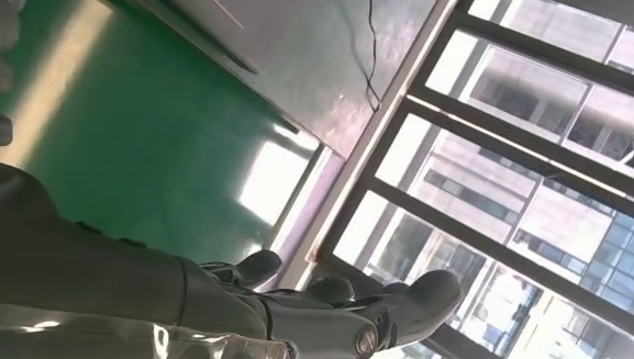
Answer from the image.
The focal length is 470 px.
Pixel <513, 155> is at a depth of 313 cm.
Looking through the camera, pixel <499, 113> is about 326 cm away.
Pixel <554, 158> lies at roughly 304 cm from the camera.
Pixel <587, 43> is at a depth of 315 cm.
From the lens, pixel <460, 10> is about 352 cm away.
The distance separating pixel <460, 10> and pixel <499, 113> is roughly 88 cm.
